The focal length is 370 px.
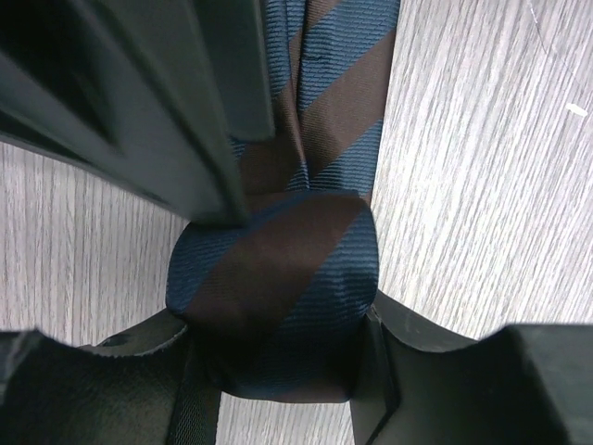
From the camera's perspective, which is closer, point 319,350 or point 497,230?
point 319,350

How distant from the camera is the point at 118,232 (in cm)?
14.7

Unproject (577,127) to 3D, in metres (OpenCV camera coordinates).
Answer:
(0.106, -0.037, 0.136)

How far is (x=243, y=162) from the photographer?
0.435 feet

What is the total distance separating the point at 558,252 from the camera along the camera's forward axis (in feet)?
0.49

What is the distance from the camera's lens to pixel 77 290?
0.503ft

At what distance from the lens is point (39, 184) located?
5.57 inches

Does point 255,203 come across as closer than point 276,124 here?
Yes

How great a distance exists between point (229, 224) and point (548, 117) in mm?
125

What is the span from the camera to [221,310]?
0.09 m

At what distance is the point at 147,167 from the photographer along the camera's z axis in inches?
3.00

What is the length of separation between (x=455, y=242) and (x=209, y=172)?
0.11 metres

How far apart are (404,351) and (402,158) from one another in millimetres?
90

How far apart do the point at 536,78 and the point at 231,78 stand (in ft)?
0.36

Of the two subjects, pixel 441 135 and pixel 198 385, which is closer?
pixel 198 385

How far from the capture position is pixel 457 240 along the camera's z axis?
0.483ft

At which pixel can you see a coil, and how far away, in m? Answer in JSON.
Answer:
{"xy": [273, 278], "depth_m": 0.089}

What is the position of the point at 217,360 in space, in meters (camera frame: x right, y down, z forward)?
(-0.021, 0.035, 0.094)
